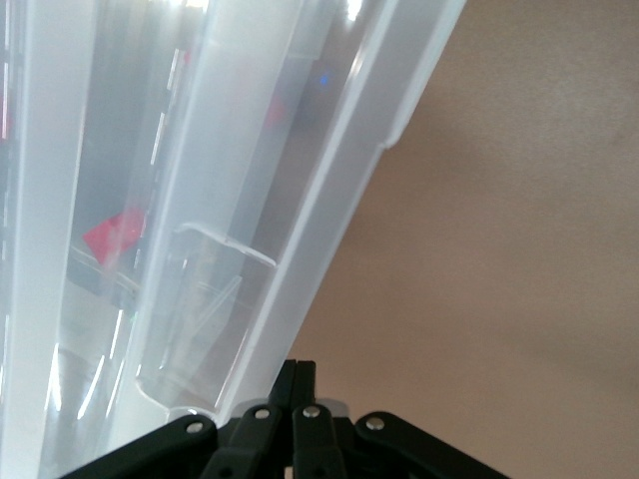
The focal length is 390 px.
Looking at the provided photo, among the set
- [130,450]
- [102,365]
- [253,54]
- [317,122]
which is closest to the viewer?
[130,450]

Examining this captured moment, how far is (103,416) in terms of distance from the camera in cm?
22.5

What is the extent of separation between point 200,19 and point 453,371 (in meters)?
0.299

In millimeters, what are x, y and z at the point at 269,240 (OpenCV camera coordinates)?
(-30, 0, 216)

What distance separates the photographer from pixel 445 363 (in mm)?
314

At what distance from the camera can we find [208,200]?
201mm

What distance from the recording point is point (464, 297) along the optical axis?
291mm

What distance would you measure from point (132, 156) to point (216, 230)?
5.7cm

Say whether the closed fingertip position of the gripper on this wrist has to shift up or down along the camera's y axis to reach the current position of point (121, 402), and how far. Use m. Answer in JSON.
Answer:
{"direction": "down", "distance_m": 0.032}

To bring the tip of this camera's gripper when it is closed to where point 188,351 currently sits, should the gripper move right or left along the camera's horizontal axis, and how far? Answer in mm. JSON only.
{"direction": "left", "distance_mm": 62}

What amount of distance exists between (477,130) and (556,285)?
125 millimetres

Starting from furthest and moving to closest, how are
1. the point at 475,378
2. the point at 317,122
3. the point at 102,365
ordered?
the point at 475,378 > the point at 102,365 > the point at 317,122

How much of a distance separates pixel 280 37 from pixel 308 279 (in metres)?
0.115

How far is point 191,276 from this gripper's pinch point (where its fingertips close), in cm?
8.4

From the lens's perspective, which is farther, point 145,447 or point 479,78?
point 479,78

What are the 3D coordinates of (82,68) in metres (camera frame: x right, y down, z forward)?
(-0.106, -0.076, 0.169)

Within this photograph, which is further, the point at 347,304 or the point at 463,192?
the point at 347,304

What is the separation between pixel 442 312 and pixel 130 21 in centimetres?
27.0

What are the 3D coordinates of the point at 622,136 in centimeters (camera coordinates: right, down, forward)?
(18.2, -6.3, 23.1)

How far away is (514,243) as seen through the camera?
10.58 inches

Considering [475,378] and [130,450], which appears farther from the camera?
[475,378]

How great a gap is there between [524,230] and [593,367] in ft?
0.396

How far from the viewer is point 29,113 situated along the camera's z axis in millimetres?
166

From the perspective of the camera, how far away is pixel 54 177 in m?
0.181

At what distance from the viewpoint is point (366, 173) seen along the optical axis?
0.174 metres

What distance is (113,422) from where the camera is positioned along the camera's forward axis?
0.220 m

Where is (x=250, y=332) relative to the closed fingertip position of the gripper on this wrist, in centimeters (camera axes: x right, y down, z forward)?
(-2.5, -1.3, 3.1)
